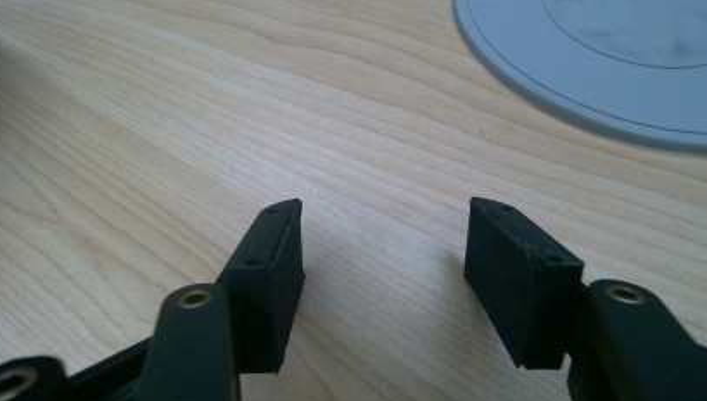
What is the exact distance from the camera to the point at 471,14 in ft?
0.554

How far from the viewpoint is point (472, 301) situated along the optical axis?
10.4cm

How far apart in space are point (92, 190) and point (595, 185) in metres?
0.168

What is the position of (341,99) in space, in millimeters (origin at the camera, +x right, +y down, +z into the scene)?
(-5, -39, 146)

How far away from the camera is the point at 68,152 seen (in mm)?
133

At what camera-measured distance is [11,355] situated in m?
0.097

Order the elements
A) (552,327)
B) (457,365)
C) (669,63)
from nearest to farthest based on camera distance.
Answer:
(552,327) < (457,365) < (669,63)

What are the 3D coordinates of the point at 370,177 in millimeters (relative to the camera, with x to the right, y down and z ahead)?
(6, -8, 127)

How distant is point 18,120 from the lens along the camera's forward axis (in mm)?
141

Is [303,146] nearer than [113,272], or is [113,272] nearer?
[113,272]

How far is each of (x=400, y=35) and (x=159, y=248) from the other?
130 millimetres

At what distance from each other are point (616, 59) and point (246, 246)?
0.165 m

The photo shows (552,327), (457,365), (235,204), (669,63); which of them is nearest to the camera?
(552,327)

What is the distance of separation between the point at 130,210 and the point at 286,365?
2.81 inches

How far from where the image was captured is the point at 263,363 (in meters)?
0.069

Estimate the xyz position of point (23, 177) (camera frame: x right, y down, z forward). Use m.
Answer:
(-0.112, -0.008, 0.127)

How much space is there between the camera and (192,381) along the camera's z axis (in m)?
0.046

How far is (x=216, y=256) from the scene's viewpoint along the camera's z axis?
0.112m

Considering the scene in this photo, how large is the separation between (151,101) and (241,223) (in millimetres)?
70

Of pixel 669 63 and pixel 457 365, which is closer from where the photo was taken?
pixel 457 365

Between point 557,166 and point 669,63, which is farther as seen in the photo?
point 669,63

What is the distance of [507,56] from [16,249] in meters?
0.186

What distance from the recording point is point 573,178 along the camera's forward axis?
12.6 centimetres
